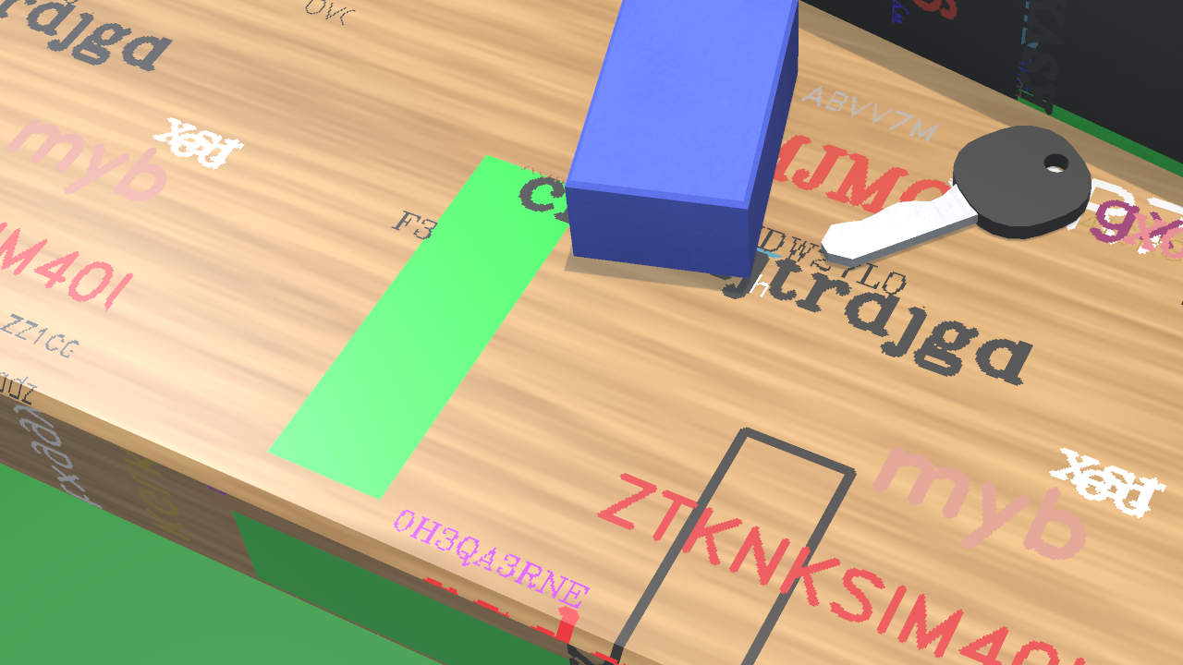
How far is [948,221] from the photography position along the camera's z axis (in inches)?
13.11

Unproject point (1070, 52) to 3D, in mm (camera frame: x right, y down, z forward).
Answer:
(76, -45, 334)

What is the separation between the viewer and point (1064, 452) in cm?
30.8

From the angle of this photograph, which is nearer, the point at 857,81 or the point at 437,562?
the point at 437,562

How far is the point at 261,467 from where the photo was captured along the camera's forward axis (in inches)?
12.49

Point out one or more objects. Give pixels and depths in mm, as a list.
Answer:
- key (980, 195): 335 mm

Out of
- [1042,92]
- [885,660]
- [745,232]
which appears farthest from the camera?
[1042,92]

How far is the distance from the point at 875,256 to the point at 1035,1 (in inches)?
1.87

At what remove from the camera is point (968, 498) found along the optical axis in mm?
304

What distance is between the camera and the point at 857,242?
0.332 meters

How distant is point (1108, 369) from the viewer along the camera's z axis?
316 millimetres

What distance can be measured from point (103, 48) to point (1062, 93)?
168 mm

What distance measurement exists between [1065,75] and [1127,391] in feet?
0.184

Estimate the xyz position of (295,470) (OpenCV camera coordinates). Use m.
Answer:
(-0.045, 0.021, 0.317)

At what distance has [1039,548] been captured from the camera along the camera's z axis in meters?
0.298

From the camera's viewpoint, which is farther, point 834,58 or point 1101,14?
point 834,58

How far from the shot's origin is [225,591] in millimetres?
1133
